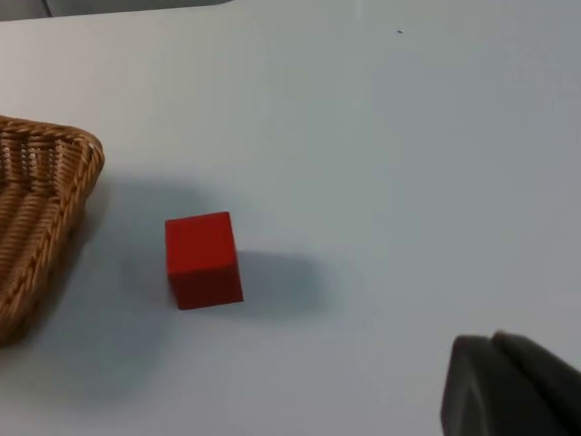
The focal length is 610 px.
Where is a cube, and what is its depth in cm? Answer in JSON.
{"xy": [201, 260], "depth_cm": 42.3}
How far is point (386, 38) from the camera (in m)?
0.666
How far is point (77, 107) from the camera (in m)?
0.633
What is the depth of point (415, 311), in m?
0.436
